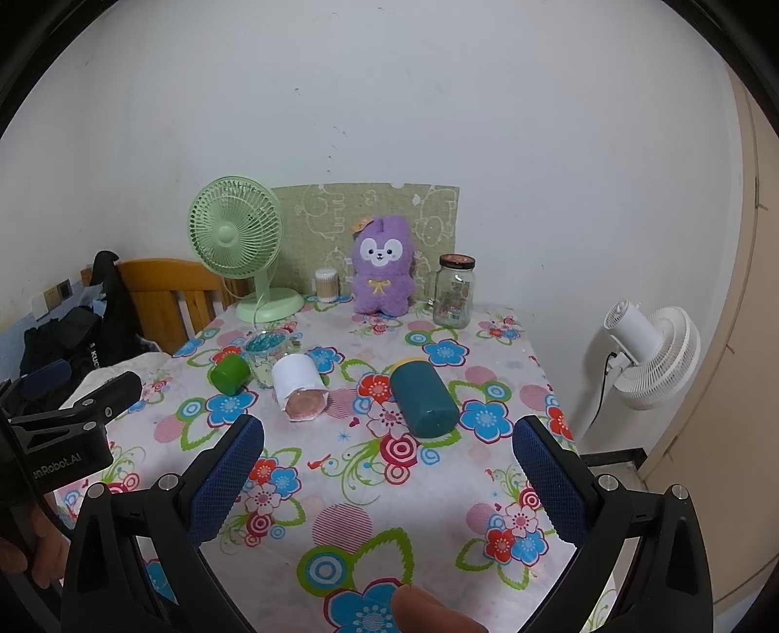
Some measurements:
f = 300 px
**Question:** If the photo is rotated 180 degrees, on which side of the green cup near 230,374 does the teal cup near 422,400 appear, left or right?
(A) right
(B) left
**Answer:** (B)

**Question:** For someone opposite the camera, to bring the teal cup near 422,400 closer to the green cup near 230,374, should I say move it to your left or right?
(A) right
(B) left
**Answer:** (A)

